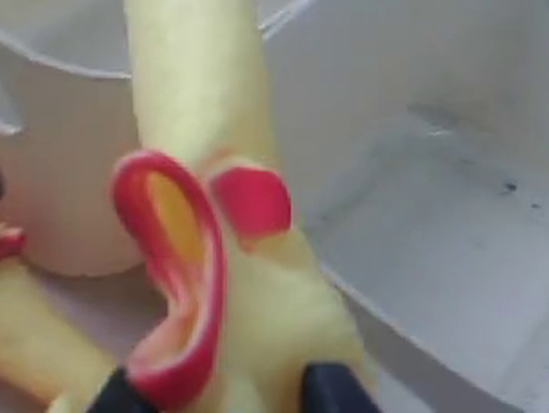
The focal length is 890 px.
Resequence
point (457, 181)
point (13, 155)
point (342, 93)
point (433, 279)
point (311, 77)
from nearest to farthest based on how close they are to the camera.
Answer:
point (13, 155), point (311, 77), point (342, 93), point (433, 279), point (457, 181)

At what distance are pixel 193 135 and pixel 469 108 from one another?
39.2 centimetres

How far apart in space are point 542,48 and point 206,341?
392 millimetres

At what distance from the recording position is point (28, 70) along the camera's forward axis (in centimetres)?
29.0

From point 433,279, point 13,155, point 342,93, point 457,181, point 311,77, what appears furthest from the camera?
point 457,181

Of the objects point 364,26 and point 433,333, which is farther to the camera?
point 433,333

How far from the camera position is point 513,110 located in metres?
0.49

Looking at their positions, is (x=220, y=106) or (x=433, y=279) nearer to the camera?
(x=220, y=106)

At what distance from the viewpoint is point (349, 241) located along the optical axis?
17.61 inches

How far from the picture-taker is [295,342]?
0.11 metres

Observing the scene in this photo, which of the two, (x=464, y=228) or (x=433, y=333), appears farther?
(x=464, y=228)

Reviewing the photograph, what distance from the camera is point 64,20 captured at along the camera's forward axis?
0.50m

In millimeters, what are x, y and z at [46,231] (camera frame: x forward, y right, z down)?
(366, -94, 11)

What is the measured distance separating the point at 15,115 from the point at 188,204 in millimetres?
229

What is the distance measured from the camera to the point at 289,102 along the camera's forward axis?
0.36 meters

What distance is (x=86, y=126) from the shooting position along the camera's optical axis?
309 millimetres

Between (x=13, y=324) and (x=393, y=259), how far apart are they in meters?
0.20

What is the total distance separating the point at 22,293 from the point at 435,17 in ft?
0.77

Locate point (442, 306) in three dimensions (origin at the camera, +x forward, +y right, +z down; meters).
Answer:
(0.437, 0.081, 0.048)

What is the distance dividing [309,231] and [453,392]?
7.62 inches

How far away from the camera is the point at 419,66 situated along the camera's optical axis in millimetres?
459

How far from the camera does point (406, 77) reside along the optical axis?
1.515 feet

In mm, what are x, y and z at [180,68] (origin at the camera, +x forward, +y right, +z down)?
(131, -14, -20)
